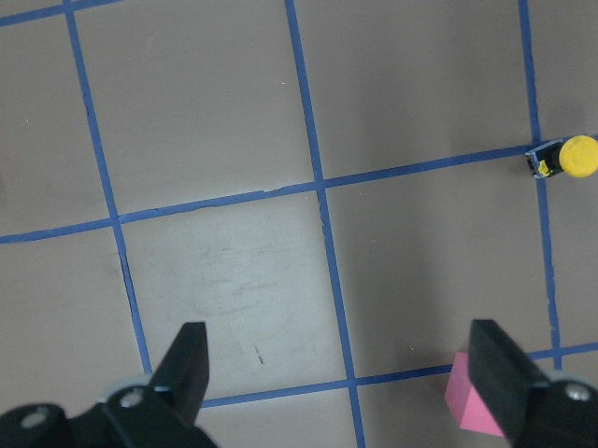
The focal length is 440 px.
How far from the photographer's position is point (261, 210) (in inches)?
19.24

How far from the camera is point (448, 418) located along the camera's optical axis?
51.5cm

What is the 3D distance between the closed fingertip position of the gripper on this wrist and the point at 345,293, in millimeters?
343

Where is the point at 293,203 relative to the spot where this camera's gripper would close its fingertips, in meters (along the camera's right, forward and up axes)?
(-0.026, 0.327, 0.059)

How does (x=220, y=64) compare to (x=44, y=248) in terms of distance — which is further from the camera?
(x=44, y=248)

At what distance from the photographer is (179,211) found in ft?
1.614

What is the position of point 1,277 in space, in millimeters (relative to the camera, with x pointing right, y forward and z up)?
(-357, 509, -65)

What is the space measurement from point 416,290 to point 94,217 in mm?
374

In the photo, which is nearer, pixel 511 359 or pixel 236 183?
pixel 511 359

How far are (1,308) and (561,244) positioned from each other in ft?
2.127

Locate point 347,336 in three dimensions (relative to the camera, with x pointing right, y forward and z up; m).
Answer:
(0.047, 0.505, -0.132)

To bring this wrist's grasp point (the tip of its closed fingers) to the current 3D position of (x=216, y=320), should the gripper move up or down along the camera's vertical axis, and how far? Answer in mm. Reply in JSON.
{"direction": "down", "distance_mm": 75}

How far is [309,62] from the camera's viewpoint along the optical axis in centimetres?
46.6

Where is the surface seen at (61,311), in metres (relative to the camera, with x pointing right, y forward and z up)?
(-0.288, 0.513, -0.104)

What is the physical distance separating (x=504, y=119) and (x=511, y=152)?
37 millimetres

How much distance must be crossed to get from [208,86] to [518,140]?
33.8 centimetres

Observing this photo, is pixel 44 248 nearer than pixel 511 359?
No

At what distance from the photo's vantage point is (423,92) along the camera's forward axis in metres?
0.466

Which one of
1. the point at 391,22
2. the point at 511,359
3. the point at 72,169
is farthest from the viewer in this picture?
the point at 72,169

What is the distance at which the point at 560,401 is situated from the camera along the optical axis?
0.095 metres

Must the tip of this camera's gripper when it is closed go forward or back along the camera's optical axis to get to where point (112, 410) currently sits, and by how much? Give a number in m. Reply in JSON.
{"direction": "back", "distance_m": 0.065}

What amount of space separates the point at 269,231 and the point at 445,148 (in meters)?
0.212

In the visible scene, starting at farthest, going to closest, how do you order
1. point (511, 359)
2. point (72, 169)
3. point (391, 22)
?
point (72, 169)
point (391, 22)
point (511, 359)

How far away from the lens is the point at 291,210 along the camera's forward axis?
0.488m

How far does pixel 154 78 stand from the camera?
47.3 cm

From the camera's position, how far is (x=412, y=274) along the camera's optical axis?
49.3 cm

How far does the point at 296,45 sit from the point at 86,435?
439 mm
